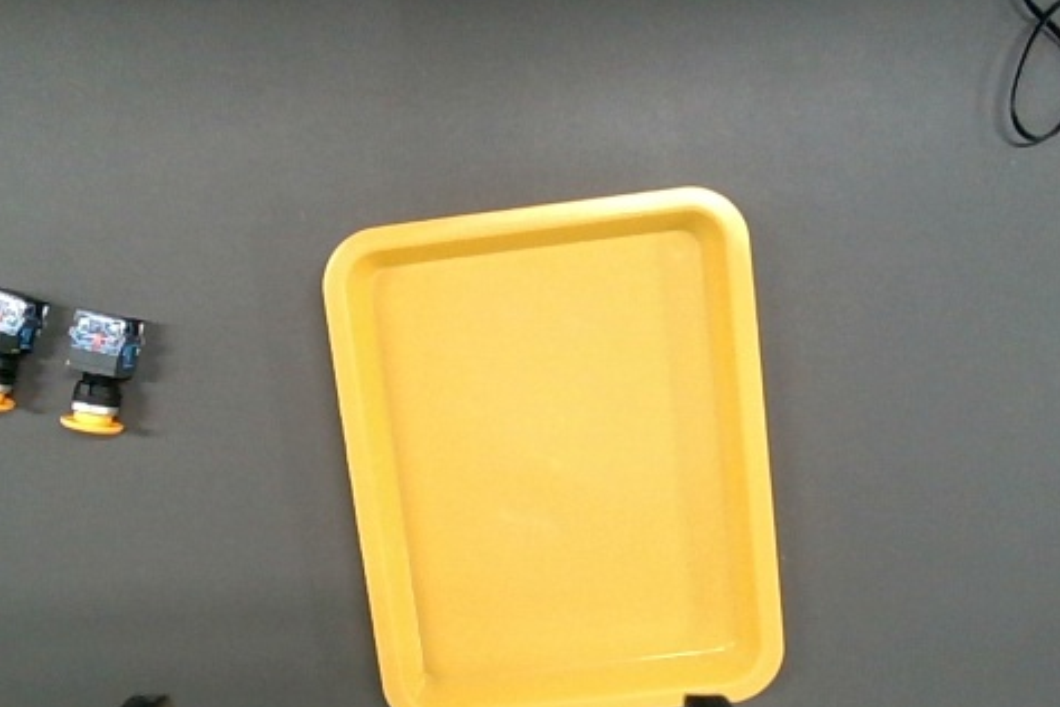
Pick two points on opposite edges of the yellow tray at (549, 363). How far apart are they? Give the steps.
Real size ≈ 26.5 cm
Opposite edges: (353, 488), (764, 437)
Apparent size = sqrt((764 - 353)^2 + (488 - 437)^2) = 414 px
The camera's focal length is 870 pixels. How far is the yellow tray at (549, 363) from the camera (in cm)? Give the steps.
Distance from the camera = focal length * real size / apparent size = 870 * 26.5 / 414 = 55.7 cm
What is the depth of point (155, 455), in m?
0.59
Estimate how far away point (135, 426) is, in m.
0.59
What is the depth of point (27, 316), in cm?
56.3
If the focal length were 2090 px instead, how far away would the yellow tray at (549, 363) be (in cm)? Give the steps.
Distance from the camera = focal length * real size / apparent size = 2090 * 26.5 / 414 = 133.8 cm
